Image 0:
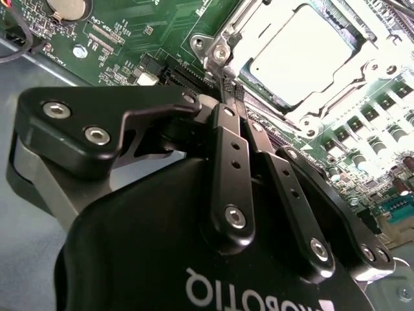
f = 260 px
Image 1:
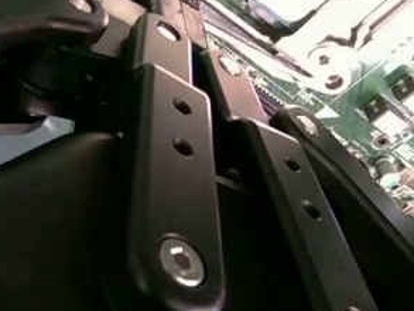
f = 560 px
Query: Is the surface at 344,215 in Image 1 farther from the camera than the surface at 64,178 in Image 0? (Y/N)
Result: Y
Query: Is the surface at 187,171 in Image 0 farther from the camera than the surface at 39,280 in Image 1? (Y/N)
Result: Y
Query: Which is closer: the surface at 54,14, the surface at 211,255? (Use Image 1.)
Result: surface at 211,255
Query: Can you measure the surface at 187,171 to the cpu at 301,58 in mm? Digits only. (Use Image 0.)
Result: 94
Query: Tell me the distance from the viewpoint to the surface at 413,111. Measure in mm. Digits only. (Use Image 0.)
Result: 158
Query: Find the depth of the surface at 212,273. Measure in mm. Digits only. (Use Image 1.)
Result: 74
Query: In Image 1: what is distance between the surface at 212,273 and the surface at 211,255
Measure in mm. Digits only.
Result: 3
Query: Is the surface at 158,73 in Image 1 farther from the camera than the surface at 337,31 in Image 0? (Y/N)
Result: N
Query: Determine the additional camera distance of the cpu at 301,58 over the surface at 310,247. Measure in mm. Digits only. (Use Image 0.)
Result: 62
